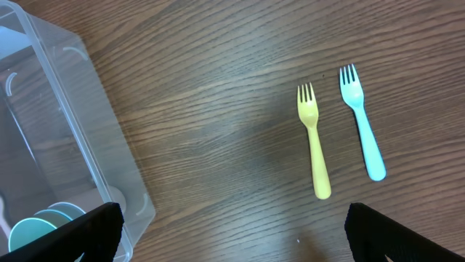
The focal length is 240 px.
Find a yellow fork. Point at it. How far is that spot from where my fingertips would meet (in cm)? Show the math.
Where the fingertips would meet: pixel (229, 216), depth ≈ 9.5 cm
Yellow fork: pixel (307, 108), depth ≈ 30.9 cm
Forward = object depth − fingertip depth = 30.9 − 9.5 = 21.4 cm
Right of the fingertips ≈ 10.2 cm
Down from the fingertips ≈ -6.4 cm
Total distance = √(forward² + right² + down²) = √(21.4² + 10.2² + (-6.4)²) = 24.6 cm
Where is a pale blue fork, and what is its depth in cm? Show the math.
Position in the image: (349, 81)
Opposite edges: (344, 66), (378, 180)
Apparent span = √((378 − 344)² + (180 − 66)²) = 119 px
Actual span ≈ 15.8 cm
Distance from the camera = focal length × actual span ÷ apparent span = 240 × 15.8 ÷ 119 = 31.9 cm
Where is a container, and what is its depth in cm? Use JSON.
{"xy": [67, 157], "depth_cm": 37.1}
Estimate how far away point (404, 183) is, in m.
0.32
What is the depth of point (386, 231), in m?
0.07
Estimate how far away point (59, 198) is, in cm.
38.4
